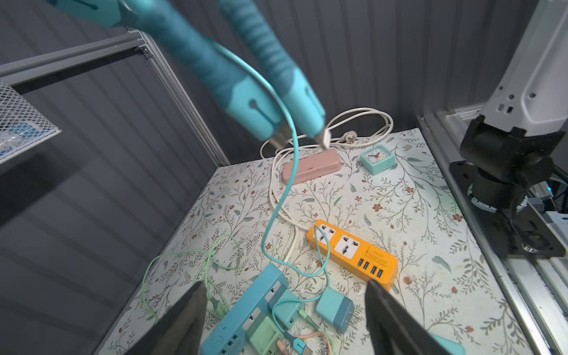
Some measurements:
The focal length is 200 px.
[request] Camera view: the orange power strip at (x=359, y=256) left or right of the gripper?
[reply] right
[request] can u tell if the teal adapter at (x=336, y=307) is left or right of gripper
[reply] right
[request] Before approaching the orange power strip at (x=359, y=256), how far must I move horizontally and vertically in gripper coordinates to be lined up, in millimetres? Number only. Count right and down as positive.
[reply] 126, 172
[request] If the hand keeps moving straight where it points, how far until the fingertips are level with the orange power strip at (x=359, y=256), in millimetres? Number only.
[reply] 177
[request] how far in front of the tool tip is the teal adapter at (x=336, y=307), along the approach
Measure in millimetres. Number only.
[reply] 119
